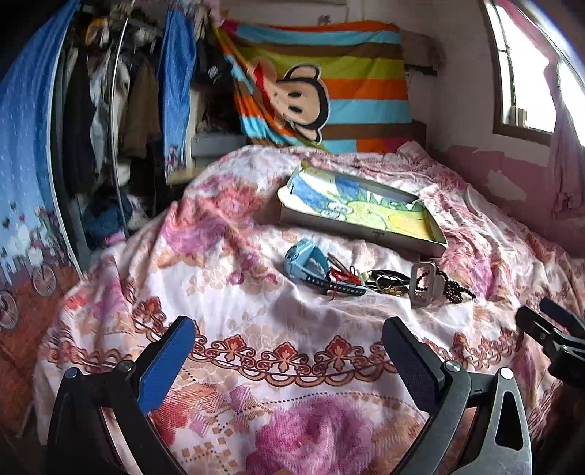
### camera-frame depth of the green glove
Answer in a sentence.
I can't find the green glove in this picture.

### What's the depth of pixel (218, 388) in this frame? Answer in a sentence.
Along the camera's viewing axis, pixel (218, 388) is 149 millimeters out.

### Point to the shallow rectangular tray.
(358, 228)

